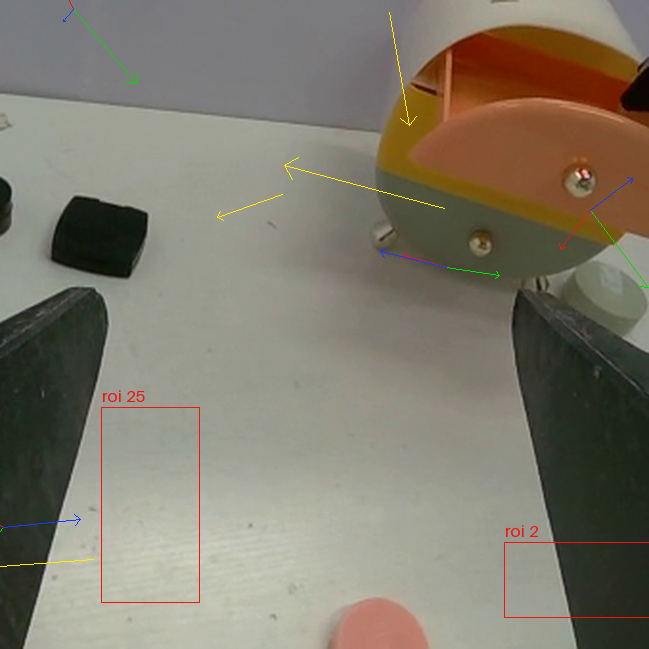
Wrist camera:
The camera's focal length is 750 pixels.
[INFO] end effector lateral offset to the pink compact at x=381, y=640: Right 3.3 cm
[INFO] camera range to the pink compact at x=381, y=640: 41.8 cm
